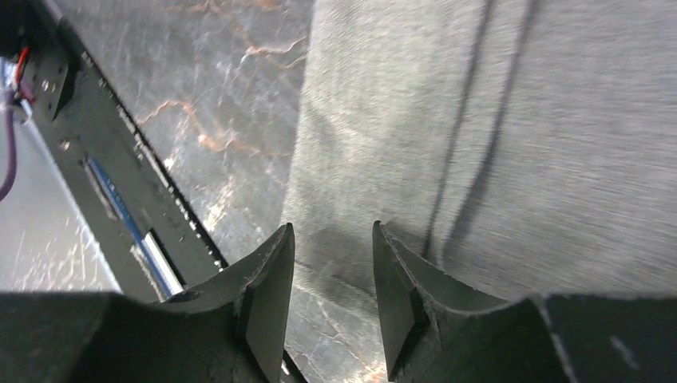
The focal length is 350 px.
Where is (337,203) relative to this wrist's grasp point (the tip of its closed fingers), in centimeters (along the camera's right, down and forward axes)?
(0.2, -1.1, 1.7)

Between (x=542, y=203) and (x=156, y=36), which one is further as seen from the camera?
(x=156, y=36)

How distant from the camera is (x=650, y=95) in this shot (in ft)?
0.350

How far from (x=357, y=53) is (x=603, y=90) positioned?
93 mm

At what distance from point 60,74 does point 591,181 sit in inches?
15.20

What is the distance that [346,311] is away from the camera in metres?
0.175

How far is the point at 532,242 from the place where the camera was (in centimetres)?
12.8

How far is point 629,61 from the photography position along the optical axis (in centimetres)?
10.8

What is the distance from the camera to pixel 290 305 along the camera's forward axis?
0.638ft

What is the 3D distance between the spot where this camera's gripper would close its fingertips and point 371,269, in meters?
0.029

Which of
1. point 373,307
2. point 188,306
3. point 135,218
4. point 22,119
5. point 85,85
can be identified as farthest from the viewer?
point 22,119

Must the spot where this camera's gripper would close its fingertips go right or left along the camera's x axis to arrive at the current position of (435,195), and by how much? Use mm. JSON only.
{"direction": "right", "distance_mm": 42}

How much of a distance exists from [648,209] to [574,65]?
0.053 metres

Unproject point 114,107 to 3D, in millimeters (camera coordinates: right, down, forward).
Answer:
(-177, -68, 272)

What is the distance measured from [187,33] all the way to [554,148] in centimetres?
21.6

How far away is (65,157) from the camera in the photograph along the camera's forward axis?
1.043 feet

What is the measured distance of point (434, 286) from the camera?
82 mm

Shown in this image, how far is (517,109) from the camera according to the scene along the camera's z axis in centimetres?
12.6

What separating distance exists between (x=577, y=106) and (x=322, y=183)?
0.107 m

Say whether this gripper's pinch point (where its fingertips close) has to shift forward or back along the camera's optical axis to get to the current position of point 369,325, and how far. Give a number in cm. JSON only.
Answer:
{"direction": "forward", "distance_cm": 1.9}

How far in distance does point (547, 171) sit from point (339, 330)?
0.122 metres

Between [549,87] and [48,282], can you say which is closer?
[549,87]

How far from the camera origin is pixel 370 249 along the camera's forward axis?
0.161m

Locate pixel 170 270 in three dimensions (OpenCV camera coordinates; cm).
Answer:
(-12.2, 5.8, 25.3)

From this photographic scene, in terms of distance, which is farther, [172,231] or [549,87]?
[172,231]

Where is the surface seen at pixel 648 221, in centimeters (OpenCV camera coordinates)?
(10.0, 0.9, 11.0)

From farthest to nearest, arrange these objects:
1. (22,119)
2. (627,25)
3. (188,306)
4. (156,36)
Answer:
(22,119) > (156,36) > (627,25) > (188,306)
